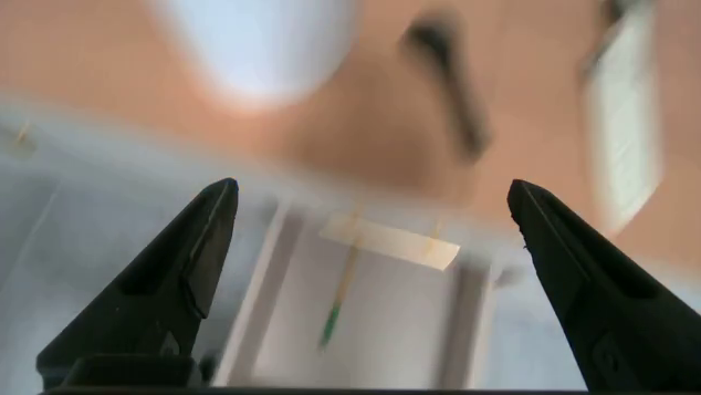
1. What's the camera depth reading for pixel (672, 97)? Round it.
33 cm
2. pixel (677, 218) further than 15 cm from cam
yep
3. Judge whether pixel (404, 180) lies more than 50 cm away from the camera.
nope
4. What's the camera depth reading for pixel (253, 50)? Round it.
25 cm
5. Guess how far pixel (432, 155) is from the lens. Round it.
31 cm
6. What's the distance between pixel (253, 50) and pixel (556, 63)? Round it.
28 cm
